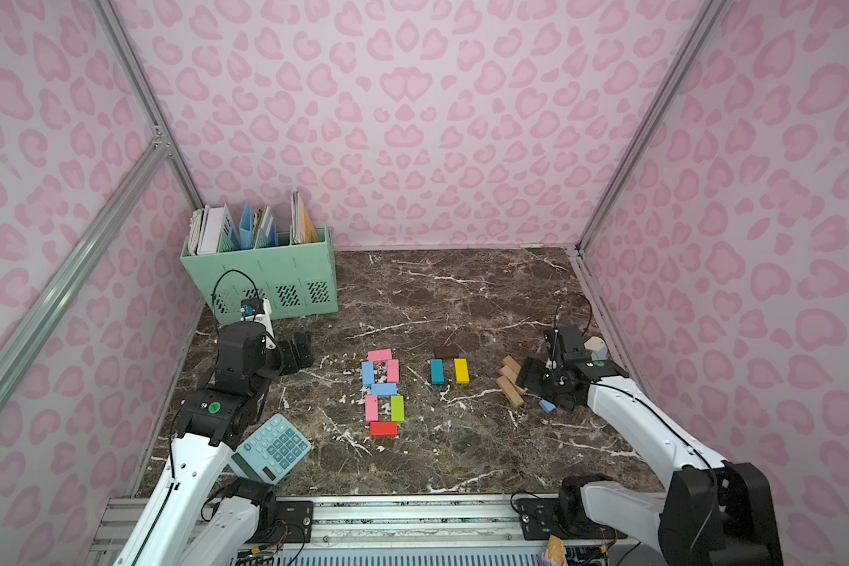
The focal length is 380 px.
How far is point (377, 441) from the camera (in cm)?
85.4
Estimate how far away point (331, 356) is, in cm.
99.3
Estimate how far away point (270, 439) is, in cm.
84.1
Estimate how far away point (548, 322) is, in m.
1.058
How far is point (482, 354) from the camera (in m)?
0.993
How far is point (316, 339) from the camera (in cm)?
102.5
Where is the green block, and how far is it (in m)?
(397, 403), 0.903 m
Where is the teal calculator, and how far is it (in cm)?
(271, 452), 82.0 cm
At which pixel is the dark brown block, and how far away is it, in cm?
(441, 351), 99.3 cm
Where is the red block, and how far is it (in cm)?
(380, 428), 86.7 cm
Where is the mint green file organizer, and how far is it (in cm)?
(298, 278), 95.4 cm
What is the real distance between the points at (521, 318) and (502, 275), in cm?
16.0
